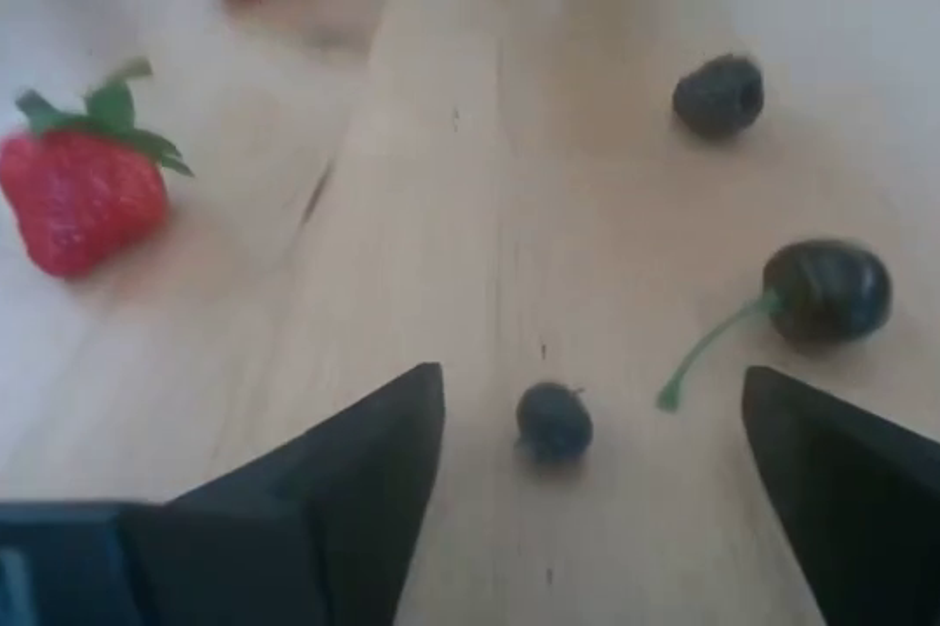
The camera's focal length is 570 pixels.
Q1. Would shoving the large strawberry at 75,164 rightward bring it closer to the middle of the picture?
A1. yes

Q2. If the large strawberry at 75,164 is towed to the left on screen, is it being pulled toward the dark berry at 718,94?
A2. no

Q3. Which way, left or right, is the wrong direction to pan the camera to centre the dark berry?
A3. left

